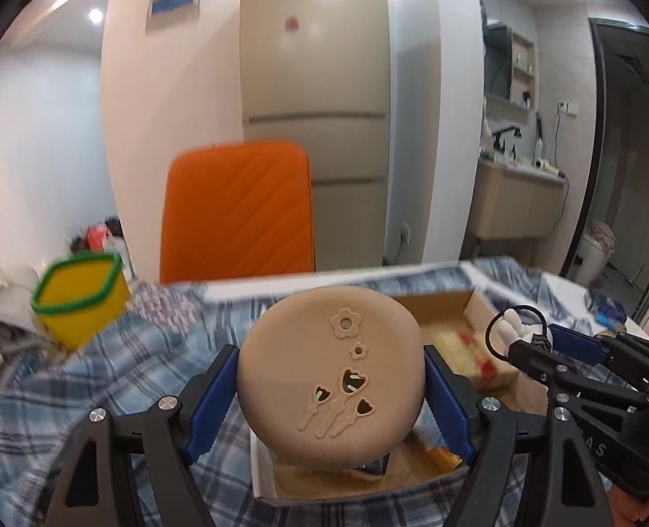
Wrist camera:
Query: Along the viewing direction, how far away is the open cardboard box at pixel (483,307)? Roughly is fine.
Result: Somewhere near 26 centimetres.
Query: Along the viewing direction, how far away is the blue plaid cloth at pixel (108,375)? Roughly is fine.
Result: Somewhere near 18 centimetres.
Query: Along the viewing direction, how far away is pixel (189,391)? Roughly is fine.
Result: Somewhere near 8 centimetres.
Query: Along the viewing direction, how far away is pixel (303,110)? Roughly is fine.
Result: Somewhere near 80 centimetres.
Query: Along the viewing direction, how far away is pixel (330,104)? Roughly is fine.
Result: Somewhere near 81 centimetres.
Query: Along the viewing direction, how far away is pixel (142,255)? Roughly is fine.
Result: Somewhere near 149 centimetres.
